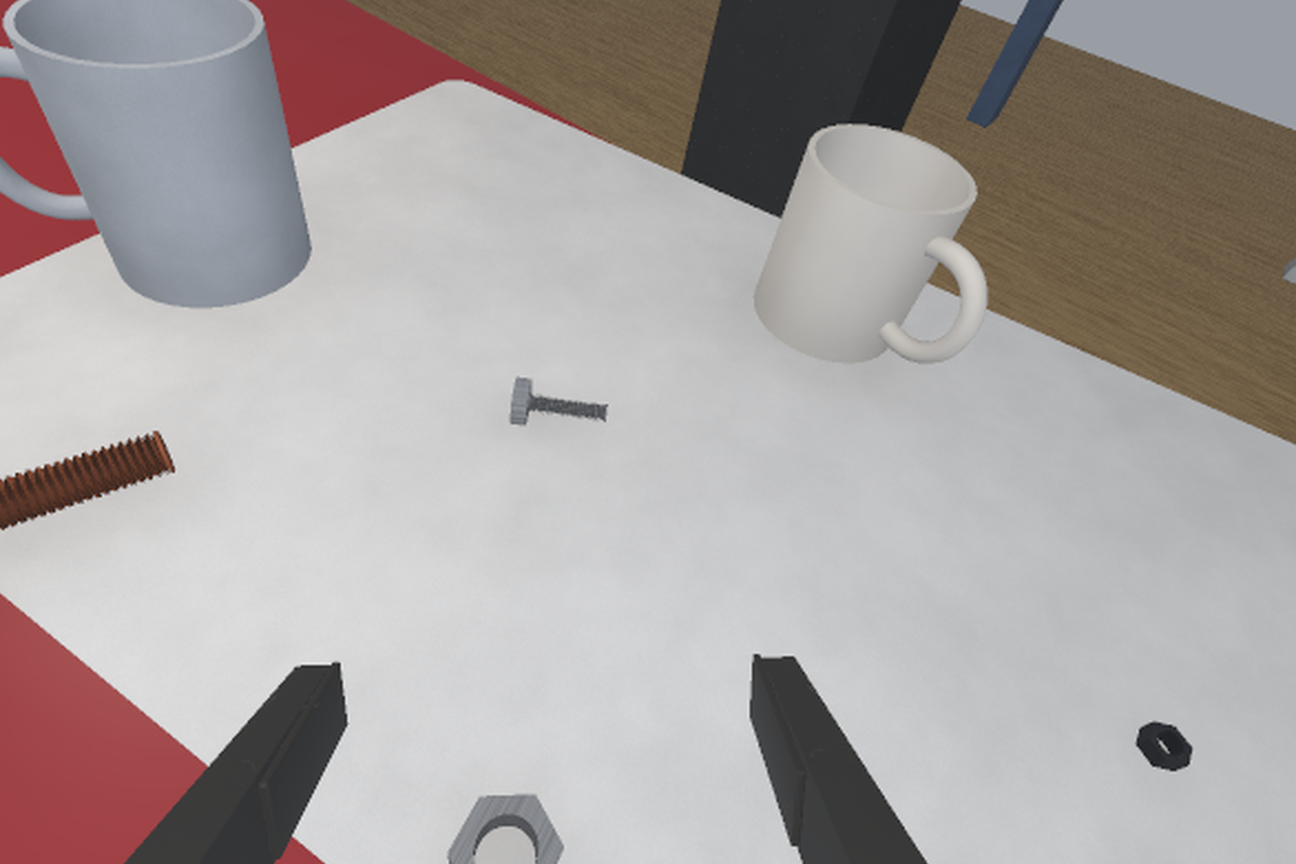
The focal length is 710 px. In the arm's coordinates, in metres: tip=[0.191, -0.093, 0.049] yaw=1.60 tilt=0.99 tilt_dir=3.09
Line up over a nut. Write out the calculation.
Nut: pixel (489, 820)
Spot straight below the gripper: (528, 793)
Gap right in the image: about -0.010 m
Gap up in the image: about -0.010 m
Image right, in the arm's axes = (cos(yaw), sin(yaw)) = (cos(1.60), sin(1.60)) = (-0.029, 1.000)
Image up, in the arm's axes = (-sin(yaw), cos(yaw)) = (-1.000, -0.029)
Move = gap right * image right + gap up * image up = -0.010 * (-0.029, 1.000) + (-0.010) * (-1.000, -0.029) = (0.010, -0.010) m
Goal = tip + move = (0.191, -0.093) + (0.010, -0.010) = (0.201, -0.103) m
Length of the move = sqrt(0.010^2 + (-0.010)^2) = 0.014 m
Lined up before the move (within 0.02 m)? 0.014 < 0.02, so yes
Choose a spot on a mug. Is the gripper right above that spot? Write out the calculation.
Mug: pixel (870, 248)
Spot straight below the gripper: (528, 793)
Gap right in the image: about 0.129 m
Gap up in the image: about 0.197 m
Image right, in the arm's axes = (cos(yaw), sin(yaw)) = (cos(1.60), sin(1.60)) = (-0.029, 1.000)
Image up, in the arm's axes = (-sin(yaw), cos(yaw)) = (-1.000, -0.029)
Move = gap right * image right + gap up * image up = 0.129 * (-0.029, 1.000) + 0.197 * (-1.000, -0.029) = (-0.201, 0.123) m
Goal = tip + move = (0.191, -0.093) + (-0.201, 0.123) = (-0.010, 0.030) m
Length of the move = sqrt((-0.201)^2 + 0.123^2) = 0.236 m
Lined up (within 0.02 m)? 0.236 >= 0.02, so no
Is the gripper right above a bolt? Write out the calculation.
Bolt: pixel (549, 405)
Spot straight below the gripper: (528, 793)
Gap right in the image: about 0.000 m
Gap up in the image: about 0.141 m
Image right, in the arm's axes = (cos(yaw), sin(yaw)) = (cos(1.60), sin(1.60)) = (-0.029, 1.000)
Image up, in the arm's axes = (-sin(yaw), cos(yaw)) = (-1.000, -0.029)
Move = gap right * image right + gap up * image up = 0.000 * (-0.029, 1.000) + 0.141 * (-1.000, -0.029) = (-0.141, -0.004) m
Goal = tip + move = (0.191, -0.093) + (-0.141, -0.004) = (0.050, -0.097) m
Length of the move = sqrt((-0.141)^2 + (-0.004)^2) = 0.141 m
Lined up (within 0.02 m)? 0.141 >= 0.02, so no
